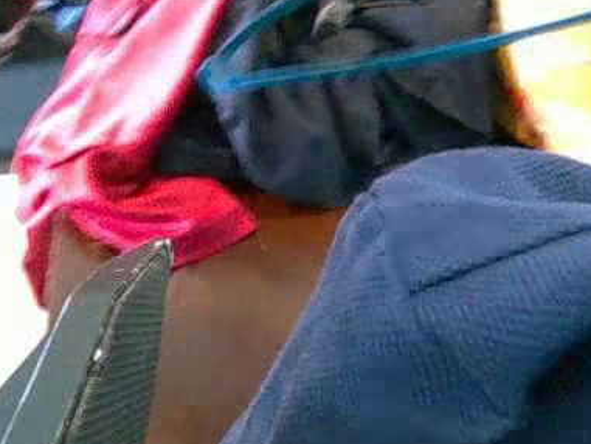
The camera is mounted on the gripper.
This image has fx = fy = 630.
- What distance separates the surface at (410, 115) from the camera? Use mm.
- 488 mm
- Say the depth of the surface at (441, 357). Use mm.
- 74 mm
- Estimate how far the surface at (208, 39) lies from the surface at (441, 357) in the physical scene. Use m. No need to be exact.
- 0.42 m
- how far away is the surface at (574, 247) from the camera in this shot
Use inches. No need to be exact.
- 3 in
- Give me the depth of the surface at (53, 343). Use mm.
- 81 mm
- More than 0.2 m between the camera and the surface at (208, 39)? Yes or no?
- yes
